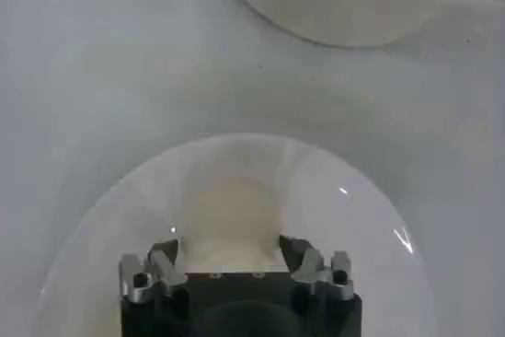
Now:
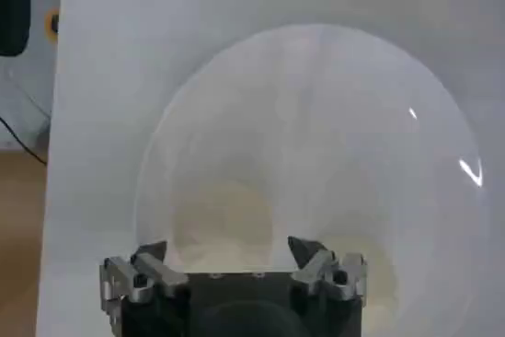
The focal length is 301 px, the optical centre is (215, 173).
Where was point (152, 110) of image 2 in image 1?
[68, 218]
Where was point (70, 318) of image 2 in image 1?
out of view
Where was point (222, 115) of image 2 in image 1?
[144, 228]
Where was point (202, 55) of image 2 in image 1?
[129, 158]
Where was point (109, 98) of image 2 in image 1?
[20, 204]
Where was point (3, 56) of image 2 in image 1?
out of view
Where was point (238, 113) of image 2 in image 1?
[163, 226]
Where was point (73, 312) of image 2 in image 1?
out of view
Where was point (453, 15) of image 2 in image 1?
[402, 115]
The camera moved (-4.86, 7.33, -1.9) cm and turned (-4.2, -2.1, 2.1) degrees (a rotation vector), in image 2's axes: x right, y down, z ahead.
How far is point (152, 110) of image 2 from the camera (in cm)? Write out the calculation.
Match in image 1: (68, 218)
Lens distortion: small
Corrected for the turn = (68, 218) rotated by (4.2, 2.1, -2.1) degrees = (84, 200)
Disparity in y = 200 − 110 = 90 px
Pixels from centre = 200 − 173 = 27 px
Depth = (focal length × move down − pixels from centre × move ahead) ÷ disparity = (301 × 7.33 − 27 × (-1.9)) ÷ 90 = (2206.33 − (-51.3)) ÷ 90 = 2257.63 ÷ 90 = 25.1 cm
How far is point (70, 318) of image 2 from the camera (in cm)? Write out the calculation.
Match in image 1: out of view, so can't triangulate
Estimated depth ≈ 23.8 cm
